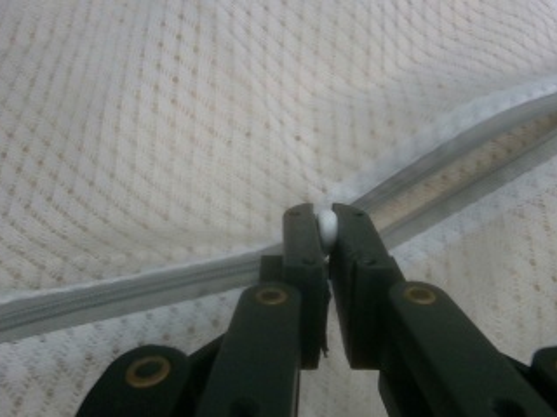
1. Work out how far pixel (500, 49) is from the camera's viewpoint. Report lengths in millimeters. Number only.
152
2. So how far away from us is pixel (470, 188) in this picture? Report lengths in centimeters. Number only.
13.8
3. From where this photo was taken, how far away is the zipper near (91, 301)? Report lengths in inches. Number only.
5.0
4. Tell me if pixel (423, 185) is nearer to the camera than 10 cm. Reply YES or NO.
NO
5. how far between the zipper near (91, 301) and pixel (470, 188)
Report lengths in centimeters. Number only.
13.9
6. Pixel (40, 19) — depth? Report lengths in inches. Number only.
6.1
